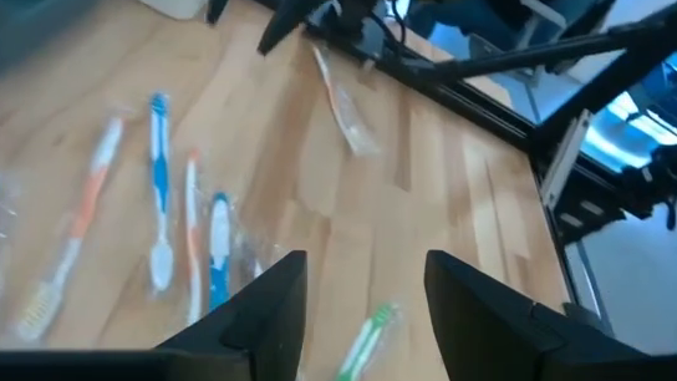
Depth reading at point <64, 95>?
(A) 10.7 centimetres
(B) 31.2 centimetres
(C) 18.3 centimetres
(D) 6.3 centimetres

B

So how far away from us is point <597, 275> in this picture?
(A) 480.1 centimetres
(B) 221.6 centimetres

B

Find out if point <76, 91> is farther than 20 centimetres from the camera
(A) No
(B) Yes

B

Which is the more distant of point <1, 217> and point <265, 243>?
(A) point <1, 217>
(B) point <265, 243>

B

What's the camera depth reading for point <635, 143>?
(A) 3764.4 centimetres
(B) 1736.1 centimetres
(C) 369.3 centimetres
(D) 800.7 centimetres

C

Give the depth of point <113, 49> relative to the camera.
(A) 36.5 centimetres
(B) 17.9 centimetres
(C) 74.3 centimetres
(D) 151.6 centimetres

A

